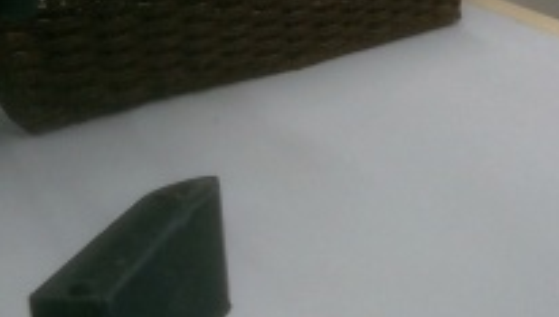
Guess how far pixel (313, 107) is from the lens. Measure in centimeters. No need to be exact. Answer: Maybe 41 cm.
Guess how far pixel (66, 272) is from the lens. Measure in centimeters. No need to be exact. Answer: Maybe 7 cm.
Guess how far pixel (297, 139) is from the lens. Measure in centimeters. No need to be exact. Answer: Maybe 38 cm.
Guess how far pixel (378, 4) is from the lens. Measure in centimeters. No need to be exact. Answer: Maybe 48 cm.
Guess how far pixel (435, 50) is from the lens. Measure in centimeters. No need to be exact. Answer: Maybe 49 cm.
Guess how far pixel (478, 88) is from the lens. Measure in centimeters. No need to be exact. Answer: Maybe 43 cm.
